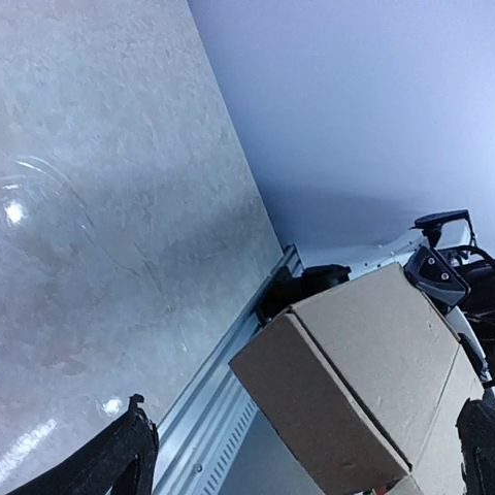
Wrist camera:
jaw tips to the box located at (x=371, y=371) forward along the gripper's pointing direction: 6.3 cm
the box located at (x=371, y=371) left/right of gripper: right
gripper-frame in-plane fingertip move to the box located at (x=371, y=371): 3.3 cm right / 4.1 cm down
